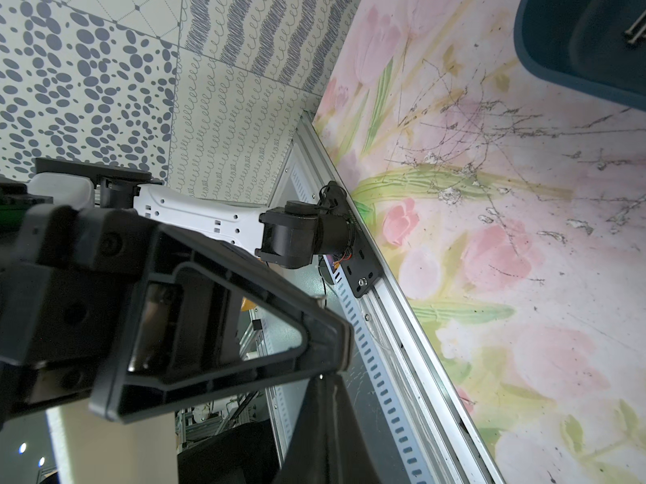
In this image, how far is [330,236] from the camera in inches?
16.78

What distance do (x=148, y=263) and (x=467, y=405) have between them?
0.333 meters

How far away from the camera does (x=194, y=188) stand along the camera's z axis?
673mm

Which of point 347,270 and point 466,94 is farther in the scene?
point 347,270

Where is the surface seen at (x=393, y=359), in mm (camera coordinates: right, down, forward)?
(98, 152, 378)

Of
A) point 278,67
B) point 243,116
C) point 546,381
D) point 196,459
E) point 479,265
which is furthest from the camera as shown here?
point 196,459

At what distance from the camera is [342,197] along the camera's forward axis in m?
0.473

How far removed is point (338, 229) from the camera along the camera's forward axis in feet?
1.419

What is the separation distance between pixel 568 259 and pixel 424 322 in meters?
0.161

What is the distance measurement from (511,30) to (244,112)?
1.551ft

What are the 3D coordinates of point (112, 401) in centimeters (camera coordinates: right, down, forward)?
(-7.2, 5.1, 9.4)

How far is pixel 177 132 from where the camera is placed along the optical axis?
555 millimetres

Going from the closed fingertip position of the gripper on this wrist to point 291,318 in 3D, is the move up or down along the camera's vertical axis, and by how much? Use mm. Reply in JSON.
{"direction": "up", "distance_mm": 23}

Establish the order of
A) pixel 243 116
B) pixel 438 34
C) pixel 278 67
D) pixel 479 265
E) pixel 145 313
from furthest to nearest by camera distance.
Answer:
pixel 243 116, pixel 278 67, pixel 438 34, pixel 479 265, pixel 145 313

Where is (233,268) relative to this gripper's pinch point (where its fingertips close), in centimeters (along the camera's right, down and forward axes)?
(-3.3, -4.0, 0.3)

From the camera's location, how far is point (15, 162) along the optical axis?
1.626 feet

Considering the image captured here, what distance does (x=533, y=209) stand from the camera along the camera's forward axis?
0.243 metres

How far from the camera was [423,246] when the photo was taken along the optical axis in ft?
1.124

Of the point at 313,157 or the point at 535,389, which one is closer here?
the point at 535,389

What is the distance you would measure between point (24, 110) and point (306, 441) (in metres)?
0.667

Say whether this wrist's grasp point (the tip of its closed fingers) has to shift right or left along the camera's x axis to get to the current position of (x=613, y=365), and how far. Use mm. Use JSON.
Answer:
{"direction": "right", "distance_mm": 214}

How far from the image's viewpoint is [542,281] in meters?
0.238

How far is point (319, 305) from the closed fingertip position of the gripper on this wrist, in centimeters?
2.8

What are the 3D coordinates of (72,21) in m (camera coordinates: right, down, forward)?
(-0.364, -0.297, 0.386)

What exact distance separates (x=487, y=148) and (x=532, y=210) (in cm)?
7.4

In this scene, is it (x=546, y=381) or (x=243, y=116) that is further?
(x=243, y=116)

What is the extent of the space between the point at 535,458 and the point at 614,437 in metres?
0.066
